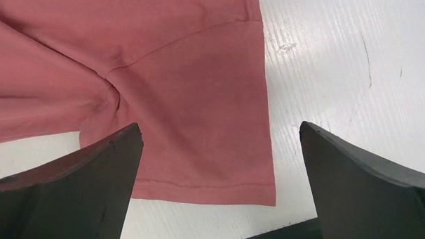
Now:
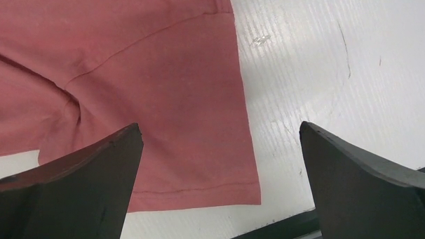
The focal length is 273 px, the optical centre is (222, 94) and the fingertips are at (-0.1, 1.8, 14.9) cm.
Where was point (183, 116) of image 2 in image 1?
[207, 115]
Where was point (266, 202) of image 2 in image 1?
[281, 204]
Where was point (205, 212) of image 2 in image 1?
[223, 209]
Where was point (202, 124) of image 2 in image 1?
[225, 124]
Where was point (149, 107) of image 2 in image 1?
[177, 104]
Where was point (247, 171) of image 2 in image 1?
[264, 173]
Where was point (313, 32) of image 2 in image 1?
[336, 42]
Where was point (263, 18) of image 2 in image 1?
[290, 27]
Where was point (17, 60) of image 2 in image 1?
[62, 52]
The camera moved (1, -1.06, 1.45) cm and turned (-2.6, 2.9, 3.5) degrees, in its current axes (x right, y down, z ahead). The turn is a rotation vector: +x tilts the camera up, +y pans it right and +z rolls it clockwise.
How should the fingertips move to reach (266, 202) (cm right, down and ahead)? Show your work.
Same point in image 1: (281, 204)
Lens distortion: small
Corrected for the turn = (281, 204) rotated by (2.6, -2.9, -3.5) degrees = (272, 186)
Parallax in y = 186 - 202 = -16 px
Pixels from centre = 186 - 94 = 92 px
Depth = (focal length · move down - pixels from centre · move ahead) / parallax = (273 · (-1.06) - 92 · 1.45) / (-16) = (-289.38 - 133.4) / (-16) = -422.78 / (-16) = 26.4 cm
Right of the camera = (x - centre x) · depth / focal length = (266 - 222) · 26.4 / 273 = 4.3 cm
Down from the camera = (y - centre y) · depth / focal length = (202 - 94) · 26.4 / 273 = 10.4 cm
From the fingertips = (right, down, depth) - fingertips = (4.3, 10.4, 26.4) - (-0.1, 1.8, 14.9) = (4.4, 8.6, 11.5) cm
Between the fingers? no
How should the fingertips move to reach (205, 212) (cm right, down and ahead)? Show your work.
Same point in image 1: (223, 209)
Lens distortion: small
Corrected for the turn = (223, 209) rotated by (2.6, -2.9, -3.5) degrees = (216, 195)
Parallax in y = 195 - 212 = -17 px
Pixels from centre = 195 - 94 = 101 px
Depth = (focal length · move down - pixels from centre · move ahead) / parallax = (273 · (-1.06) - 101 · 1.45) / (-17) = (-289.38 - 146.45) / (-17) = -435.83 / (-17) = 25.6 cm
Right of the camera = (x - centre x) · depth / focal length = (205 - 222) · 25.6 / 273 = -1.6 cm
Down from the camera = (y - centre y) · depth / focal length = (212 - 94) · 25.6 / 273 = 11.1 cm
From the fingertips = (right, down, depth) - fingertips = (-1.6, 11.1, 25.6) - (-0.1, 1.8, 14.9) = (-1.5, 9.3, 10.7) cm
Between the fingers? no
